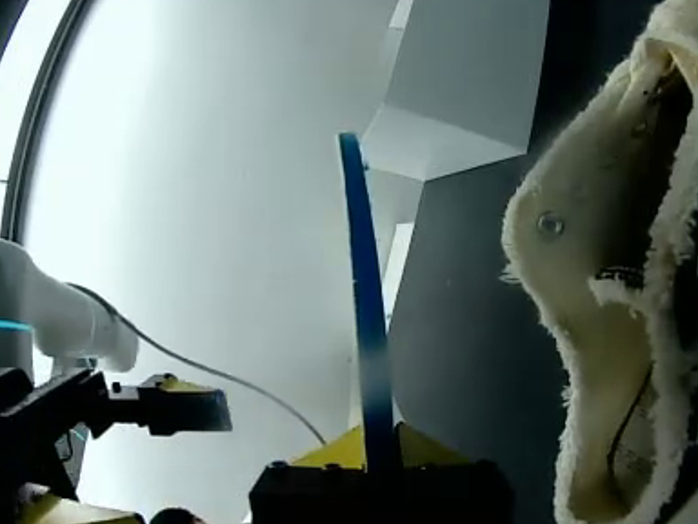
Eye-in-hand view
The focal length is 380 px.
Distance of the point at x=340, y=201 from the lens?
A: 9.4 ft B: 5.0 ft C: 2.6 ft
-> B
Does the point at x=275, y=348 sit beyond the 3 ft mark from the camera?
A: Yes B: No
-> A
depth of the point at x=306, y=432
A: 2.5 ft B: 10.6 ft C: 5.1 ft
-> C
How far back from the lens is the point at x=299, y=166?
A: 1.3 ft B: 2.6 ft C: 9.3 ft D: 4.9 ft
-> D
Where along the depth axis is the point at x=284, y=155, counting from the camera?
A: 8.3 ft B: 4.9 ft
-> B
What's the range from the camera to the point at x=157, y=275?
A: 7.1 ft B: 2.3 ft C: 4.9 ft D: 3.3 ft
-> C
